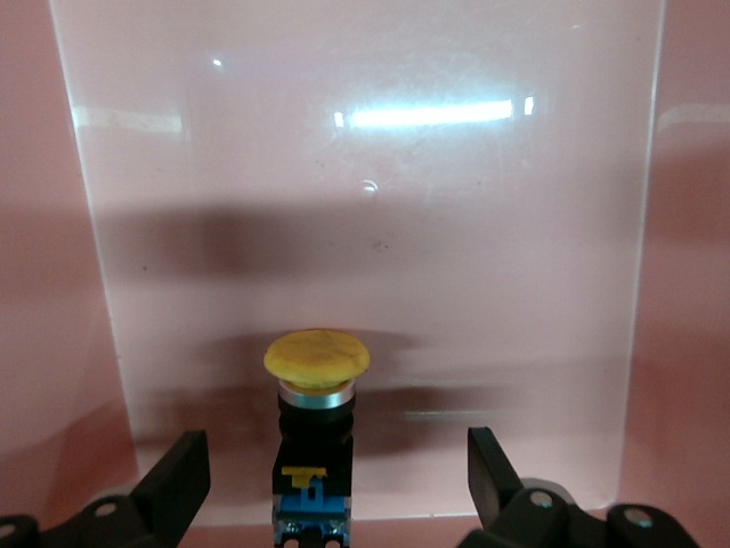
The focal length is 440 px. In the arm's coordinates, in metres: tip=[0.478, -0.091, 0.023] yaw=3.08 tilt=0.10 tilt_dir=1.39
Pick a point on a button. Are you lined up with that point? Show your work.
Button: pixel (315, 424)
Where the gripper would land: (338, 436)
Offset right in the image ≈ -0.008 m
Offset up in the image ≈ 0.009 m
Image right, in the arm's axes = (cos(yaw), sin(yaw)) = (cos(3.08), sin(3.08)) = (-0.998, 0.062)
Image up, in the arm's axes = (-sin(yaw), cos(yaw)) = (-0.062, -0.998)
Move = offset right × image right + offset up × image up = -0.008 × (-0.998, 0.062) + 0.009 × (-0.062, -0.998) = (0.007, -0.009) m
Goal = tip + move = (0.478, -0.091) + (0.007, -0.009) = (0.485, -0.100) m
Distance to move = √(0.007² + (-0.009)²) = 0.011 m
Lined up (within 0.02 m)? 0.011 < 0.02, so yes
